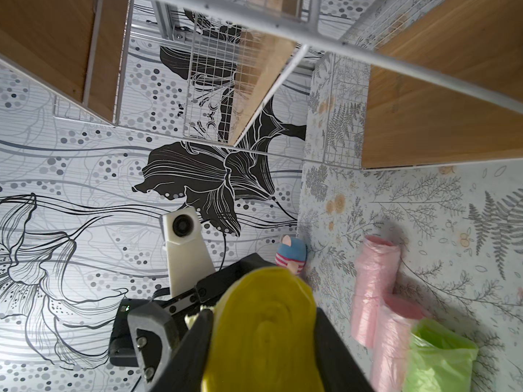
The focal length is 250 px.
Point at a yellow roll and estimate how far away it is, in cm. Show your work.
Position in the image: (261, 361)
Edge pixels: (212, 333), (313, 333)
Size in the image = 313 - 212 = 101 px
True size: about 3.3 cm
Distance = focal length * true size / size in the image = 250 * 3.3 / 101 = 8.2 cm
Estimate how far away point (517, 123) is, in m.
0.22
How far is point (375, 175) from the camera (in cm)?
41.0
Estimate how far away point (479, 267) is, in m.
0.25
